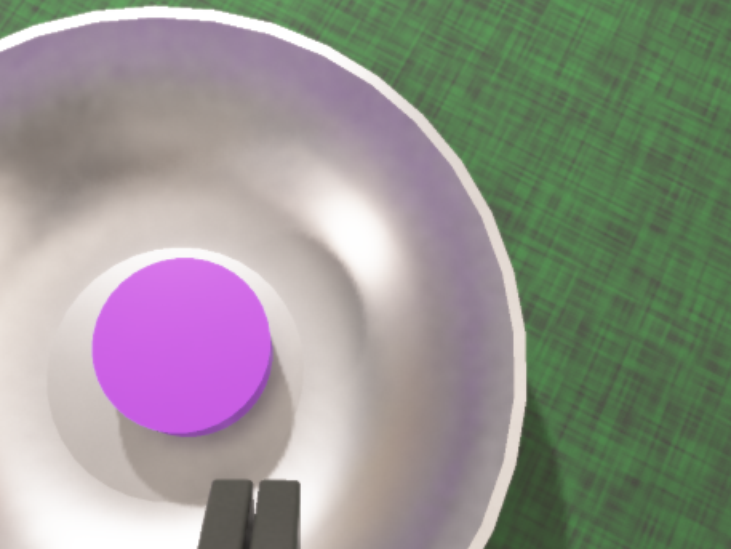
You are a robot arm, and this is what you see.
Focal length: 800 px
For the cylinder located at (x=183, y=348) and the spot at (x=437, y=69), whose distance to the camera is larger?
The spot at (x=437, y=69), it's more distant.
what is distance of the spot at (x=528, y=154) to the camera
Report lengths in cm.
Approximately 26.7 centimetres.
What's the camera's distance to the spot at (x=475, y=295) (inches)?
The camera is 8.5 inches from the spot at (x=475, y=295).
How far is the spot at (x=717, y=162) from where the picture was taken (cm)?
It's roughly 27.2 centimetres from the lens.
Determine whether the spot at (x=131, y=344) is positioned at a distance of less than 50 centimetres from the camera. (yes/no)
Yes.
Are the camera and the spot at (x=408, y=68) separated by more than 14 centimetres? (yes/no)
Yes.
